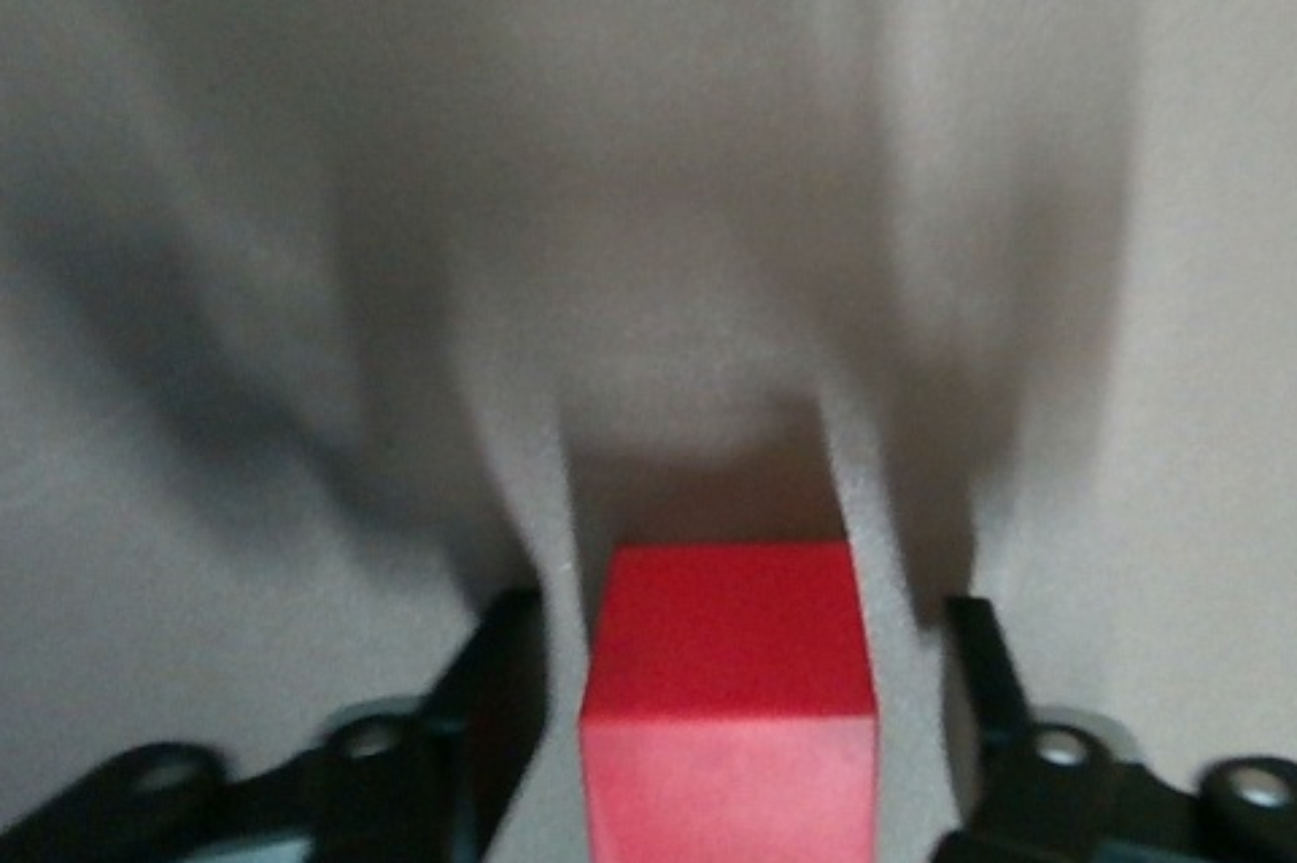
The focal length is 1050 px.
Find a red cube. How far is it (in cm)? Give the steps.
Pixel: (729, 707)
Opposite edges: (580, 740), (874, 734)
Size in the image = √((874 − 580)² + (740 − 734)²) = 294 px
Real size ≈ 3.4 cm
Distance = focal length × real size ÷ size in the image = 1050 × 3.4 ÷ 294 = 12.1 cm
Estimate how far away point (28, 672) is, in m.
0.15
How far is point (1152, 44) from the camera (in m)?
0.12
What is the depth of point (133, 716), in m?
0.16
